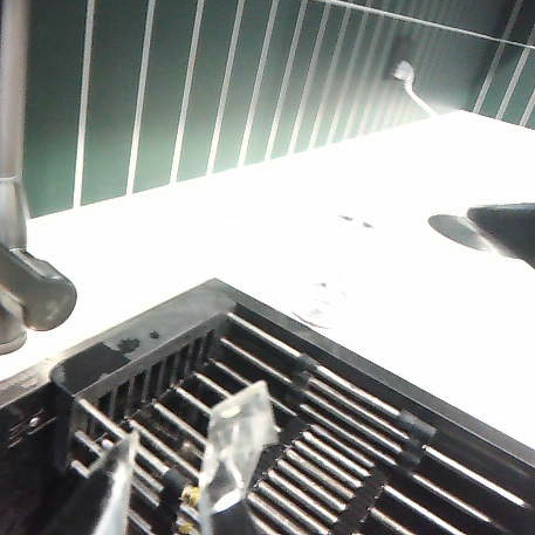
<question>Would you need to slide right to line up with the faucet at 20,294?
A) No B) Yes</question>
<answer>A</answer>
<question>Tell me the distance from the viewpoint to the faucet at 20,294.
A) 33.8 cm B) 10.4 cm C) 5.8 cm D) 18.7 cm</question>
<answer>A</answer>
